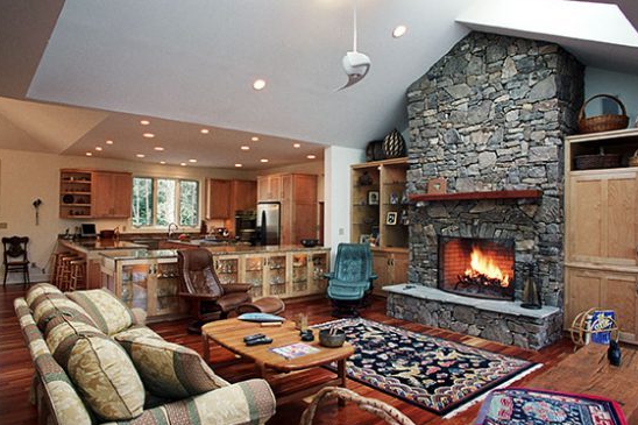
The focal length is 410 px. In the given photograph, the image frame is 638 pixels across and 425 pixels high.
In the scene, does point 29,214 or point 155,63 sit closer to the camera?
point 155,63

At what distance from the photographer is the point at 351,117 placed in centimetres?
645

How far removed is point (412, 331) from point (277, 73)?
11.6 ft

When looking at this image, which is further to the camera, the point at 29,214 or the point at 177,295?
the point at 29,214

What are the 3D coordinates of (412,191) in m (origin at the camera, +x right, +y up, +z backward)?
(1.40, 0.31, -6.15)

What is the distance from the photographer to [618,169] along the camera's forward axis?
177 inches

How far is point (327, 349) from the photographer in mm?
2963

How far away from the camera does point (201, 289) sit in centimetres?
504

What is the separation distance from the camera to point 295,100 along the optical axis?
18.3ft

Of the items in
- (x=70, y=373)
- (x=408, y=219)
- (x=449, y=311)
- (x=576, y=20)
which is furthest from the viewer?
(x=408, y=219)

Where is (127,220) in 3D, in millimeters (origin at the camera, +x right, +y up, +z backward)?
(-4545, -198, -9532)

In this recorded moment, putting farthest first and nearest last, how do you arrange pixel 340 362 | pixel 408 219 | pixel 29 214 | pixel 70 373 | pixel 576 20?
pixel 29 214
pixel 408 219
pixel 576 20
pixel 340 362
pixel 70 373

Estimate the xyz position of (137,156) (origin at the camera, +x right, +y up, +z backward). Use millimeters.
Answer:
(-3938, 1209, -8759)

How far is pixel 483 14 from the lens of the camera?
194 inches

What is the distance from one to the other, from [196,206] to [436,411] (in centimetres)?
890

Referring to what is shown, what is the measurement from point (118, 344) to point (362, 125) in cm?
557

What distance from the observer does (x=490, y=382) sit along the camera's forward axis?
136 inches

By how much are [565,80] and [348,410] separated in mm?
4408

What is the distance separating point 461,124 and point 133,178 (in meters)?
7.54

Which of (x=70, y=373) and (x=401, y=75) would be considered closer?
(x=70, y=373)

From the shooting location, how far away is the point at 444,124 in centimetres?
582

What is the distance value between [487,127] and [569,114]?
908 millimetres

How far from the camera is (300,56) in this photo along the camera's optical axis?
4.79 meters
